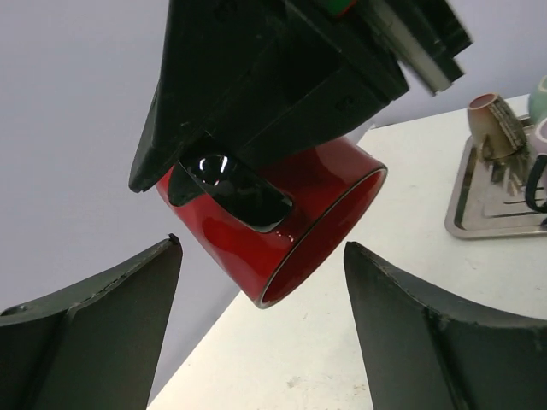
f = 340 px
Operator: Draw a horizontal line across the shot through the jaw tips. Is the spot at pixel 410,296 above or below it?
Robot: below
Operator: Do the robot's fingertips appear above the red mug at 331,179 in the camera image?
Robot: no
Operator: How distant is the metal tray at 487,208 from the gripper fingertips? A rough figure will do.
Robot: around 43 centimetres
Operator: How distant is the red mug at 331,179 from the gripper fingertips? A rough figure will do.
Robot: around 5 centimetres
